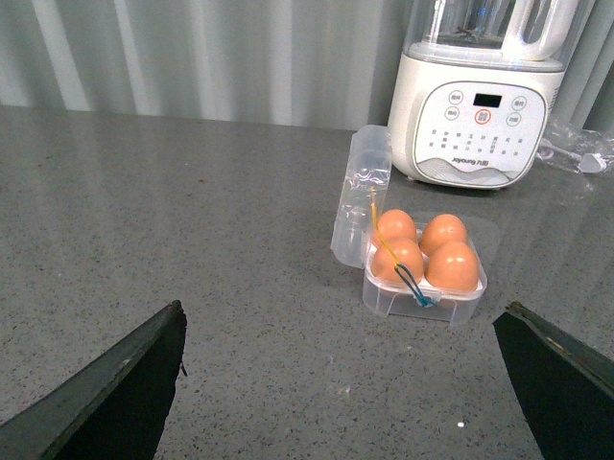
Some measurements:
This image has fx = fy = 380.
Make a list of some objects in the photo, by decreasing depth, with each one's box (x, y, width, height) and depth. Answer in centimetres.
clear plastic bag: [536, 115, 78, 62], 67.1 cm
white blender: [389, 0, 190, 189], 46.3 cm
orange egg: [419, 214, 48, 43], 34.5 cm
orange egg: [372, 209, 45, 38], 34.3 cm
clear plastic container: [363, 246, 124, 79], 31.9 cm
orange egg: [371, 238, 53, 45], 30.9 cm
orange egg: [425, 241, 55, 50], 30.6 cm
clear plastic container: [331, 126, 61, 142], 26.9 cm

